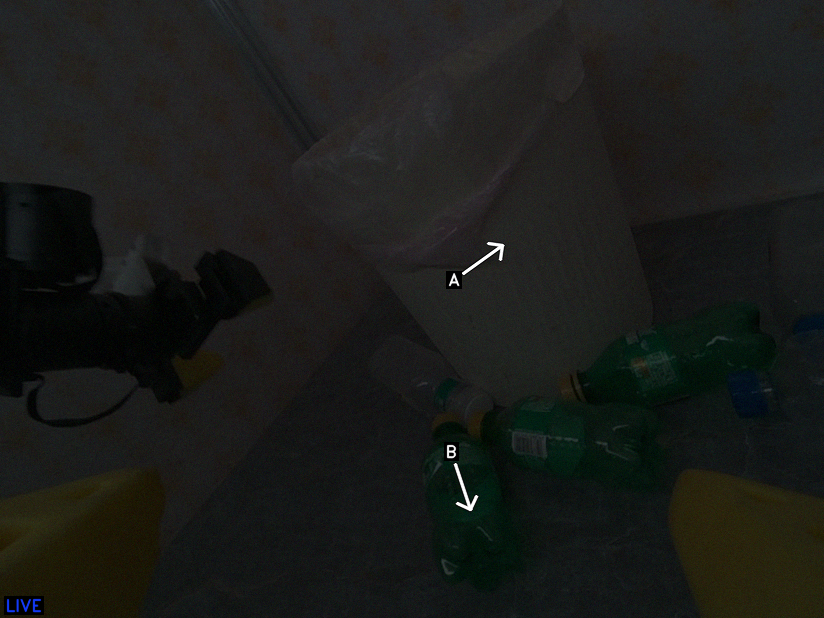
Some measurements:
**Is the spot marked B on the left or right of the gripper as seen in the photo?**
Right

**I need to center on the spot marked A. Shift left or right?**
Right

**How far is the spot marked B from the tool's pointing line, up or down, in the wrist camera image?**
Down by 22.1 centimetres

